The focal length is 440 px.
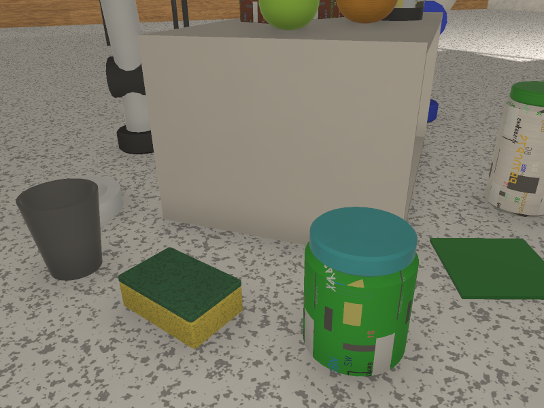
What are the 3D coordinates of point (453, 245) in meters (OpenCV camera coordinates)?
(0.195, 0.045, 0.474)

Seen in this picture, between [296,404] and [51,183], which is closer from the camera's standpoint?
[296,404]

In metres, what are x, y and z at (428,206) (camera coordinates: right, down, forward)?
(0.201, 0.003, 0.566)

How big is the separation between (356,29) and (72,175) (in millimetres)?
469

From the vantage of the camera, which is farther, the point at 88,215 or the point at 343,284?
the point at 88,215

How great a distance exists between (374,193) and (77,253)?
0.956 feet

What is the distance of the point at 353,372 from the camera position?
12.42 inches

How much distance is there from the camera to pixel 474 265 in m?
0.440

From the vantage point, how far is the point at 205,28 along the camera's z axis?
1.687 ft

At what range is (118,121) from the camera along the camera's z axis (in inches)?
37.13

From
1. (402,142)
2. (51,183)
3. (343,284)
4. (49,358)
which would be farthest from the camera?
(51,183)

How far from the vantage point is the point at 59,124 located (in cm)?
92.7

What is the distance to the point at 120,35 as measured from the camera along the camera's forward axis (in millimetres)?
669

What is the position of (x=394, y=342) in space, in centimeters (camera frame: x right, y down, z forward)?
(8.6, 9.7, 31.0)

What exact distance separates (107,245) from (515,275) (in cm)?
42.4

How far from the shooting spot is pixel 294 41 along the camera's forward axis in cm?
39.8

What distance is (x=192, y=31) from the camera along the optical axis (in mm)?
479

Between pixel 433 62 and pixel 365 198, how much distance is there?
406mm

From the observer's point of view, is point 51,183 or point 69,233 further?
point 51,183

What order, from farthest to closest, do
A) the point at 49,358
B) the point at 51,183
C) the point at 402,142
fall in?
the point at 51,183
the point at 402,142
the point at 49,358

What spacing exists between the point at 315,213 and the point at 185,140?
0.162 meters

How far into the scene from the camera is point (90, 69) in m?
1.534

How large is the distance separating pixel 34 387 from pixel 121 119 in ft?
2.392
